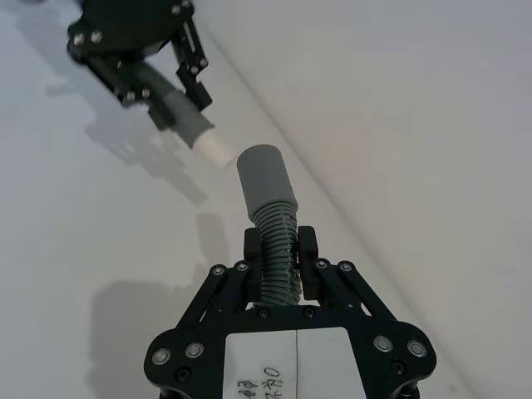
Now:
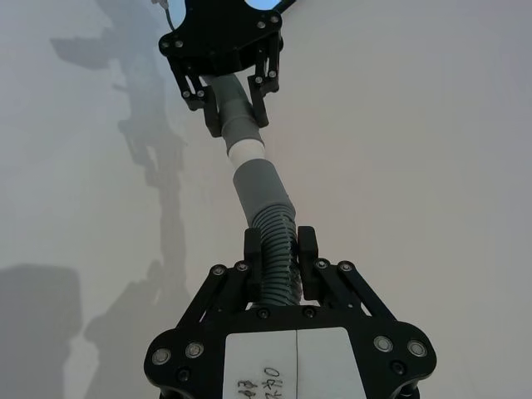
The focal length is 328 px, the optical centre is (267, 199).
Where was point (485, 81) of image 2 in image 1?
out of view
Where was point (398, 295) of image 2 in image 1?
[407, 172]
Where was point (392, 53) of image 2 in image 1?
out of view
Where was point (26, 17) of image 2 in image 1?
out of view
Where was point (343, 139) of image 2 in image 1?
[307, 37]
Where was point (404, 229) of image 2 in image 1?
[394, 104]
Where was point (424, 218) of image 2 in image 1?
[411, 84]
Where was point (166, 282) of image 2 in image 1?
[157, 219]
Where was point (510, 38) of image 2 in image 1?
out of view
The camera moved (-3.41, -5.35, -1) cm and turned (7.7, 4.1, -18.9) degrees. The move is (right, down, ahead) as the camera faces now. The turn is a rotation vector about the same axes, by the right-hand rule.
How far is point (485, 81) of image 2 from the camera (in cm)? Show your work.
Match in image 1: out of view, so can't triangulate
Depth by eye ~ 46.8 cm
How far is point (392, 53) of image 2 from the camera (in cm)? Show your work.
Match in image 1: out of view, so can't triangulate
Depth by eye ~ 53.2 cm
